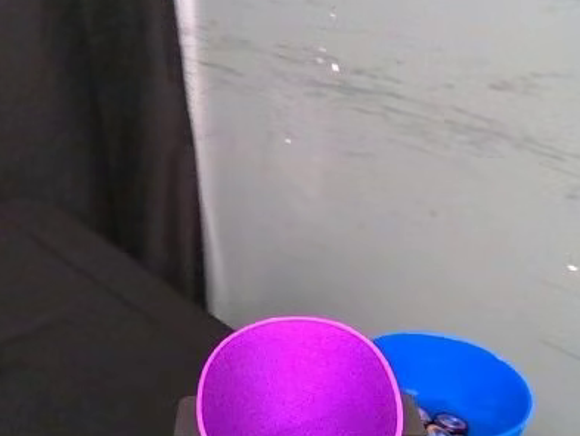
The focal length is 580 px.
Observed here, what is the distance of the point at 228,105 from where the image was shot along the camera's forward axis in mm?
896

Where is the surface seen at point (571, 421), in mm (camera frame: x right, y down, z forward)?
(287, 208, 603)

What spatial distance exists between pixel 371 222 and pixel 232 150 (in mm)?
288

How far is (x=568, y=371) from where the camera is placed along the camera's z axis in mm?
588

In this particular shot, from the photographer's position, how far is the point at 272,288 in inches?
37.01

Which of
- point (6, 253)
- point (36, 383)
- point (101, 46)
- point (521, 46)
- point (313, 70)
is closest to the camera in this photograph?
point (36, 383)

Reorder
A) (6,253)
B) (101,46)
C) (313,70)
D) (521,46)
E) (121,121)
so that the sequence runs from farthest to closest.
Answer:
(121,121) → (101,46) → (313,70) → (6,253) → (521,46)

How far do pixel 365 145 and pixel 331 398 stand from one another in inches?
22.07

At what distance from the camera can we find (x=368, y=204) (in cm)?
73.1

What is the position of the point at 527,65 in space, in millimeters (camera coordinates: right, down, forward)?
(212, -136, 535)

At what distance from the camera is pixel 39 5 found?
0.721 meters

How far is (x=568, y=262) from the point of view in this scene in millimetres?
557

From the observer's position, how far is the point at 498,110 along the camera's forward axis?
0.569 meters

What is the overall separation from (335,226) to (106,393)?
417mm

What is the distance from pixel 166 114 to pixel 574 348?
63.5 centimetres

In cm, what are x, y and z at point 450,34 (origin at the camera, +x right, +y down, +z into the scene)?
(15.7, -18.0, 58.3)

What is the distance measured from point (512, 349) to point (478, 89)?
0.905 ft

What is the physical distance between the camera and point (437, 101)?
0.615m

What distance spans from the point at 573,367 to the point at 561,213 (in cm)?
15.7

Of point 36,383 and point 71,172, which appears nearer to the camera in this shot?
point 36,383

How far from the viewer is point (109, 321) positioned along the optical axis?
20.92 inches

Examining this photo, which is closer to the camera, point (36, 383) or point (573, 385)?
point (36, 383)

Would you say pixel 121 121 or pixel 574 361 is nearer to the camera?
pixel 574 361
